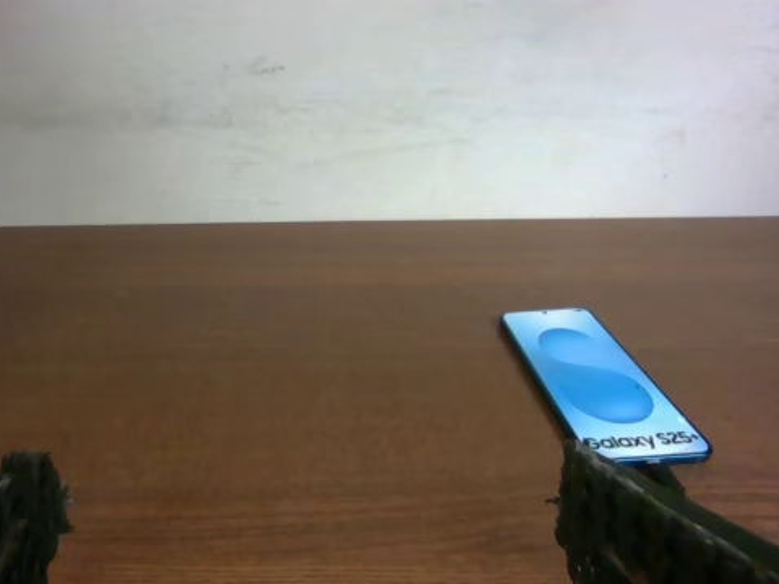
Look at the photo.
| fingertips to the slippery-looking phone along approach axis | 19.7 cm |
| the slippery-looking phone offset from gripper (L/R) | Right: 19.4 cm |
